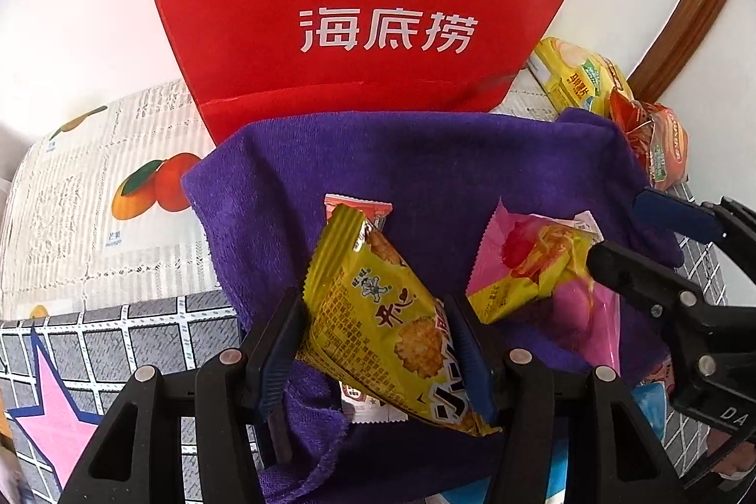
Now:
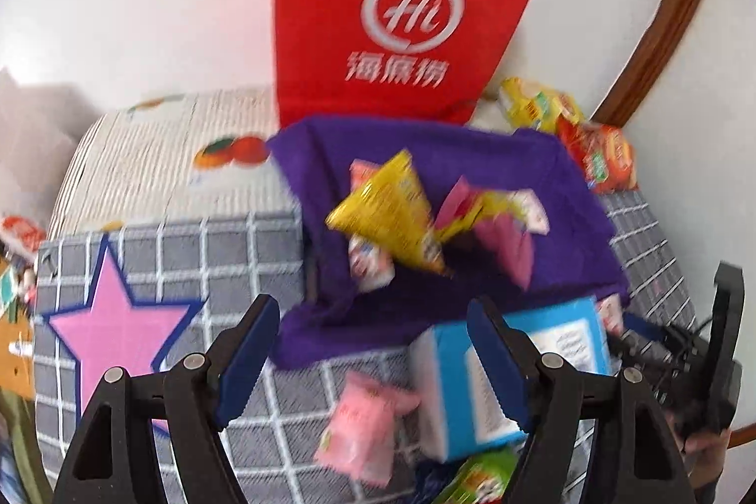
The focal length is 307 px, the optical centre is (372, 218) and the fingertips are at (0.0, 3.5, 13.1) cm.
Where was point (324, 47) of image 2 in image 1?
out of view
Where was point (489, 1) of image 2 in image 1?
out of view
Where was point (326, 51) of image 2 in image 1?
[260, 8]
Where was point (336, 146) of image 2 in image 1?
[295, 170]
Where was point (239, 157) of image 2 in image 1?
[165, 195]
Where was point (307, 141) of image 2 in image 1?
[244, 171]
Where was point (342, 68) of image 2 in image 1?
[294, 34]
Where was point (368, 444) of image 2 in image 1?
out of view
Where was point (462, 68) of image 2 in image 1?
[499, 22]
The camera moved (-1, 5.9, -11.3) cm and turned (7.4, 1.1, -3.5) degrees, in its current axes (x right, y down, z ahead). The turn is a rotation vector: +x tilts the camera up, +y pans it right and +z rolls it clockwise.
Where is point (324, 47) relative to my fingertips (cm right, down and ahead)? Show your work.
In image 1: out of view, so can't triangulate
Depth by eye ≈ 22.8 cm
Right of the camera ≈ -4.1 cm
Down from the camera ≈ -14.6 cm
Offset = (right, down, depth) - fingertips = (-4.1, -14.6, 22.8) - (0.0, 3.5, 13.1) = (-4.1, -18.1, 9.7) cm
Would the fingertips close on that exact spot? no
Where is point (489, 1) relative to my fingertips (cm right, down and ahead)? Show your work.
In image 1: out of view, so can't triangulate
Depth by eye ≈ 20.1 cm
Right of the camera ≈ 10.1 cm
Down from the camera ≈ -18.8 cm
Offset = (right, down, depth) - fingertips = (10.1, -18.8, 20.1) - (0.0, 3.5, 13.1) = (10.1, -22.3, 7.0) cm
Would the fingertips close on that exact spot? no
